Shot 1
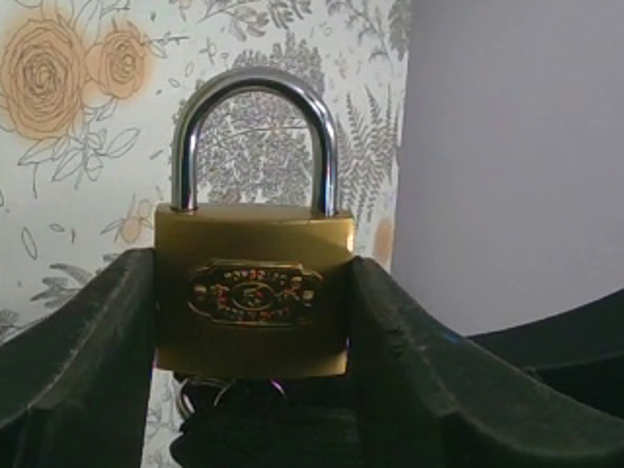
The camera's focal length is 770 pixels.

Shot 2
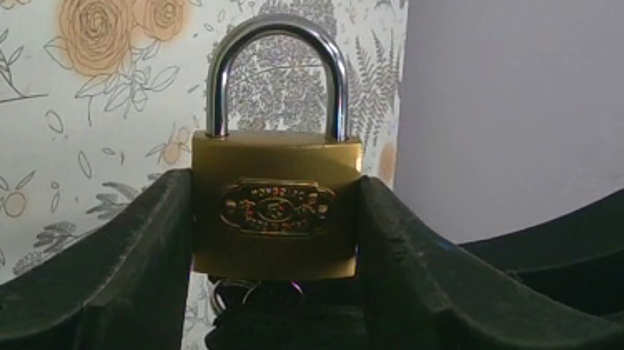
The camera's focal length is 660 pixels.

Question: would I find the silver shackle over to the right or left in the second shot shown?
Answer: left

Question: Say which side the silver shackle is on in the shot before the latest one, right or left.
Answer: left

